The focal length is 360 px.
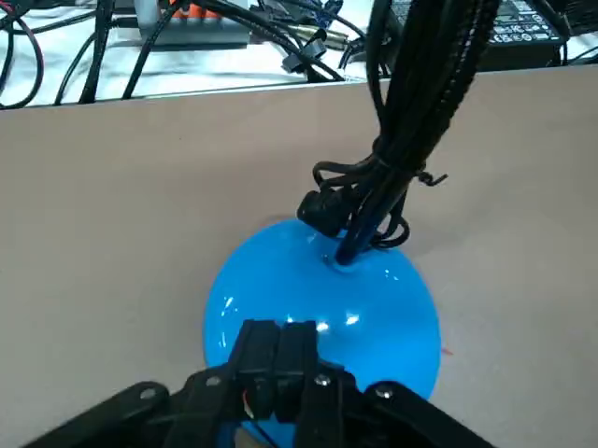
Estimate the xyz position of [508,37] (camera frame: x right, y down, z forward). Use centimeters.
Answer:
(20.3, -18.7, 35.1)

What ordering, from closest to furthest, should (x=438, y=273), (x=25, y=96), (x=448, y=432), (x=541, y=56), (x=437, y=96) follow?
(x=448, y=432), (x=437, y=96), (x=438, y=273), (x=25, y=96), (x=541, y=56)

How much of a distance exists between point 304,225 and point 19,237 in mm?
173

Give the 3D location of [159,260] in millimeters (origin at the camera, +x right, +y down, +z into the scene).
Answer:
(-88, 20, 222)

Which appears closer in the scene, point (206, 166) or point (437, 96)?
point (437, 96)

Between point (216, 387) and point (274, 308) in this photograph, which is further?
point (274, 308)

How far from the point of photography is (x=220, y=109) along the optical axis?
0.29 m

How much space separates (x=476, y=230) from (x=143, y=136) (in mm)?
255

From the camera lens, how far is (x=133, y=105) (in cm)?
27.5

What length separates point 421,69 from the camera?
0.361ft

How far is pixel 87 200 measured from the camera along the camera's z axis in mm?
234

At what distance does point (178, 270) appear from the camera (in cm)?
22.1

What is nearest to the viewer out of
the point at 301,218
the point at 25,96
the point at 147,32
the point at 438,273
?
the point at 301,218

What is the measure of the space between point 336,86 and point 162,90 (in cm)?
14.8

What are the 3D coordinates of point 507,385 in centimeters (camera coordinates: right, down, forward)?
(12.5, 9.6, 21.8)

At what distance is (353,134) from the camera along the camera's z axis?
295mm

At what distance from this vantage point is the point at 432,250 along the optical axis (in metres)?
0.26

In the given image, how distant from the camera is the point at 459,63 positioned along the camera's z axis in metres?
0.11

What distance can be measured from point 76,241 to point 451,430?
22.4 centimetres

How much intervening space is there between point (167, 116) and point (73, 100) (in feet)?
0.24

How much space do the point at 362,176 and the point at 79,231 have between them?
17.9cm

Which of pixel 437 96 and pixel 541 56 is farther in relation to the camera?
pixel 541 56

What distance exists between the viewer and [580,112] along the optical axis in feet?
1.16
